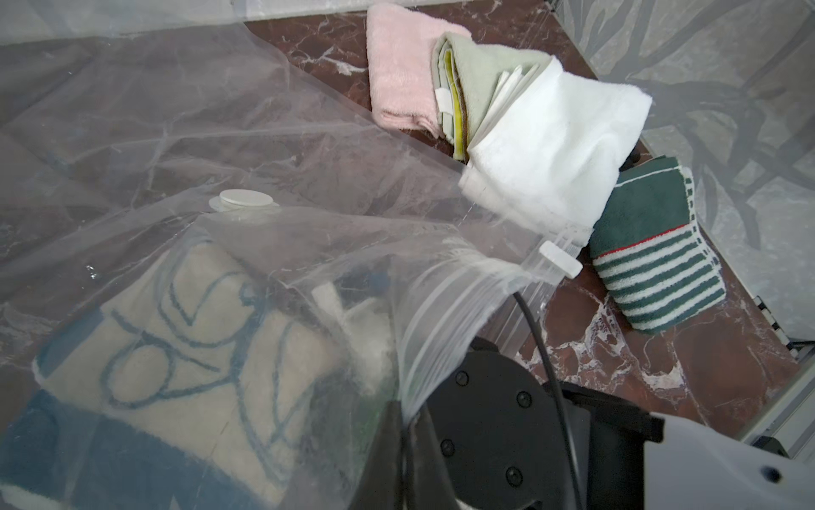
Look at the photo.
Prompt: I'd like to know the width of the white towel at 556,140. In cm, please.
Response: 17.0 cm.

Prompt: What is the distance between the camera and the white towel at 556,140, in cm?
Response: 35.8 cm.

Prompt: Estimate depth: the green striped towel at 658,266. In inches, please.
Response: 13.7 in.

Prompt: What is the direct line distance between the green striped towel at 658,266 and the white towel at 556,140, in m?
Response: 0.190 m.

